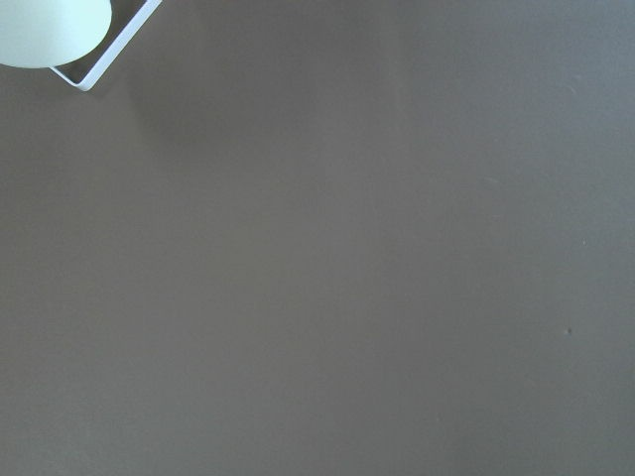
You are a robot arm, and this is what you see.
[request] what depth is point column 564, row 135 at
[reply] 33.7 centimeters
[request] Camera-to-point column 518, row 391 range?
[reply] 34.8 centimeters
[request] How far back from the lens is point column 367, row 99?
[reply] 31.5 centimeters
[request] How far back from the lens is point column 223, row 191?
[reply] 30.7 centimeters
